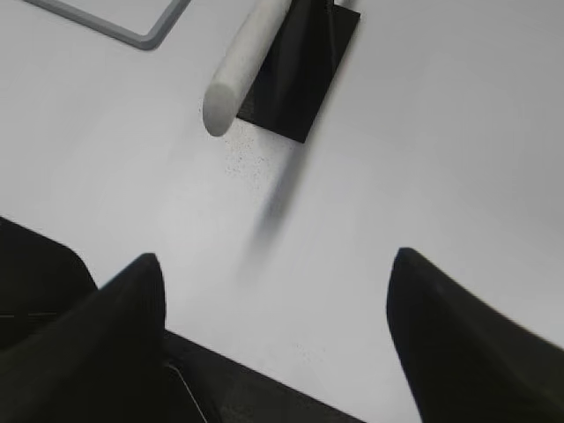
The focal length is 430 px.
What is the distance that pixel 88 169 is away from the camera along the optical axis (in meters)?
0.361

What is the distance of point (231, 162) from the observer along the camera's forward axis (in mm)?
372

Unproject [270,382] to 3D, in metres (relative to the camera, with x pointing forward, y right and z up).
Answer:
(0.319, -0.010, -0.137)

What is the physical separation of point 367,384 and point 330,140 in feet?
0.655

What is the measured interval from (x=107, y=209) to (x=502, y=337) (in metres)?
0.328

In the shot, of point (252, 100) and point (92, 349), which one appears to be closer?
point (92, 349)

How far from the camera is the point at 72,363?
0.229ft

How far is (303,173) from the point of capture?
37.3cm

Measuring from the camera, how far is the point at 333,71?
1.321ft

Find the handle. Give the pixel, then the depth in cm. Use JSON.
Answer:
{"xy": [242, 62], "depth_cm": 23.0}

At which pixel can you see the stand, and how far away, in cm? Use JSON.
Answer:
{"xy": [300, 79], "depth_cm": 39.1}

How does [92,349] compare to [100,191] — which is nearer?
[92,349]

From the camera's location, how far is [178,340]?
325mm

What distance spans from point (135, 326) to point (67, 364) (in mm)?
28

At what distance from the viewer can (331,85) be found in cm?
40.6

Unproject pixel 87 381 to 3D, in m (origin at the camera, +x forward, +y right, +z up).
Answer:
(0.074, -0.033, -0.032)

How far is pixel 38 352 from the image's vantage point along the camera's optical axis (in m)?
0.073

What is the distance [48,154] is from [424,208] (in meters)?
0.318

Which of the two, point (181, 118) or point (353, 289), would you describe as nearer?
point (353, 289)
